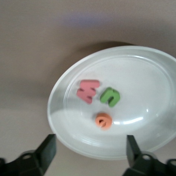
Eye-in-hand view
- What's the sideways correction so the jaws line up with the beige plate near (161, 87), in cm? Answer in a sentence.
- I need to move sideways to line up with the beige plate near (161, 87), and the move is 9.5 cm right.
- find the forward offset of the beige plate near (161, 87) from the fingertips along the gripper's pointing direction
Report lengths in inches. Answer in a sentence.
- Ignoring sideways offset, the beige plate near (161, 87) is ahead of the fingertips along the gripper's axis by 1.8 in.
